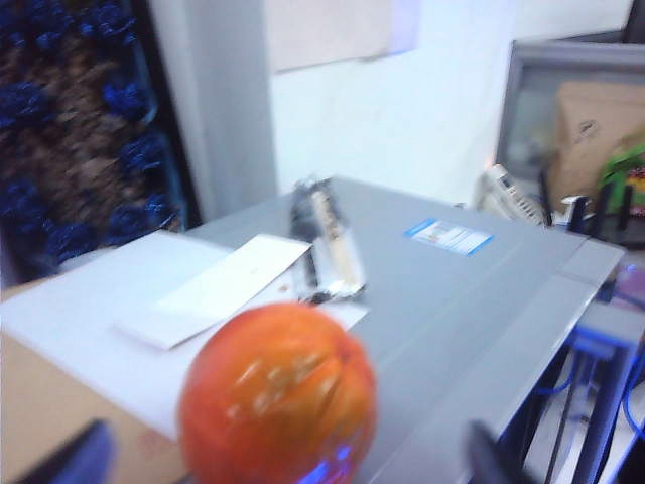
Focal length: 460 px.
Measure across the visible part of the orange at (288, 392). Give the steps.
Real span ≈ 6.9 cm
Edge pixels: (182, 392), (376, 392)
Apparent span = 376 − 182 = 194 px
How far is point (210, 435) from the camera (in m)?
0.15
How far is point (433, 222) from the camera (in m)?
0.43
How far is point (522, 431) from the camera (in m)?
0.24
